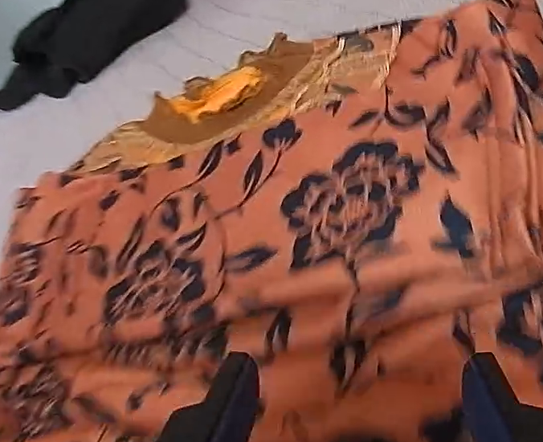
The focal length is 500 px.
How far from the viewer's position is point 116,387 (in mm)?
263

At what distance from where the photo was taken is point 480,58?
0.737 feet

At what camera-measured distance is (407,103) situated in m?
0.255

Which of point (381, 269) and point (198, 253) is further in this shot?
point (198, 253)

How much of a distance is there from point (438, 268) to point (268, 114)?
19.0 centimetres

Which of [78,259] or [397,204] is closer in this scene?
[397,204]

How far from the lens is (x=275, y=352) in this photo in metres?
0.224

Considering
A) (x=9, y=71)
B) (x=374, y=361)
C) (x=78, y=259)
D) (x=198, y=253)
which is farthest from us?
(x=9, y=71)

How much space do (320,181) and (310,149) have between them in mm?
26

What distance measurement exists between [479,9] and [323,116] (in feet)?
0.367

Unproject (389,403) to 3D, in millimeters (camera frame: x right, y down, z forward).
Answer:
(43, 69, 172)

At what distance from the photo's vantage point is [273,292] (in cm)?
23.6

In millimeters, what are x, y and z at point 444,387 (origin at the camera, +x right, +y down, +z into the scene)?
(63, 63, 168)

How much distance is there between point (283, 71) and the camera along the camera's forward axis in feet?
1.200

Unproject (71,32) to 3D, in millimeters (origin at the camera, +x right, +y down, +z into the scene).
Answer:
(-269, -242, 573)

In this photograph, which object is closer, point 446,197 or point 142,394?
point 446,197

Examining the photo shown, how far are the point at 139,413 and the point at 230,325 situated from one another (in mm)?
67

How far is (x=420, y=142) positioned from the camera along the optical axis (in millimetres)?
237

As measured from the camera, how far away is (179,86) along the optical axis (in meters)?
0.465

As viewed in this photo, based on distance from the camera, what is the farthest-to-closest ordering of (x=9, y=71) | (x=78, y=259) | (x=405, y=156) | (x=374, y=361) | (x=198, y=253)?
(x=9, y=71) > (x=78, y=259) > (x=198, y=253) > (x=405, y=156) > (x=374, y=361)

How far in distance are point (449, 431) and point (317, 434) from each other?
0.050 metres

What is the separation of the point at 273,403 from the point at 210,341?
0.184 feet

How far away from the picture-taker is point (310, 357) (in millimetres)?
215
